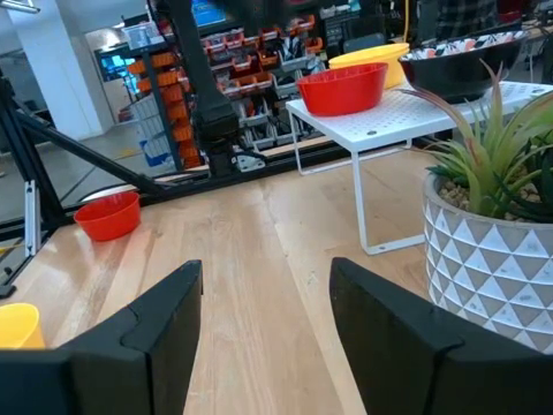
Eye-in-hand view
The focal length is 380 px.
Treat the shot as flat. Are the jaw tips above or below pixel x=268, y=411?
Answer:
above
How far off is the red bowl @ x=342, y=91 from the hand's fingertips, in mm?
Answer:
416 mm
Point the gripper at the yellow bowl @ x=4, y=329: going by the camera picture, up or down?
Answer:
down
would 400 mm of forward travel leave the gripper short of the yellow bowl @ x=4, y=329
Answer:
no
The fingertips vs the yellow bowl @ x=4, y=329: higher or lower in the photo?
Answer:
higher
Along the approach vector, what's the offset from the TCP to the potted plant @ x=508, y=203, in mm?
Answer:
114 mm
